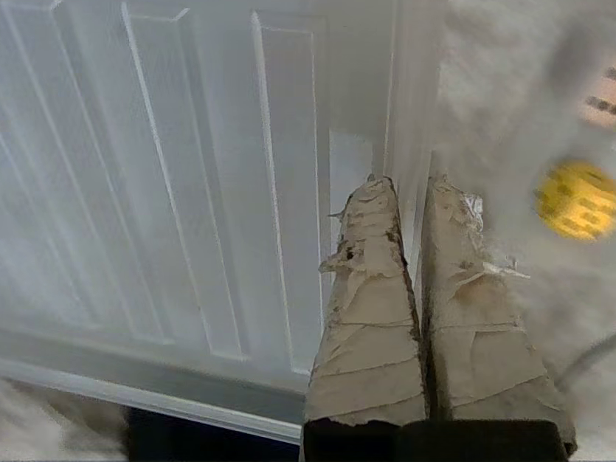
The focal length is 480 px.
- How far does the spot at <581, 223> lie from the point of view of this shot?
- 35.6 centimeters
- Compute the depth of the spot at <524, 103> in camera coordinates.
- 34.8 centimeters
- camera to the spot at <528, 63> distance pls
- 32.8 centimeters
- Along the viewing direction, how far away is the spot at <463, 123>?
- 36.0 centimeters
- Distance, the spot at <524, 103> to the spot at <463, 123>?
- 4.8 centimeters
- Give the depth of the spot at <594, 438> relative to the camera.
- 67.8 centimeters
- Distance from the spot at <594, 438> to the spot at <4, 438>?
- 81.8 centimeters
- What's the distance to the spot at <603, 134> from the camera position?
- 36.2 centimeters
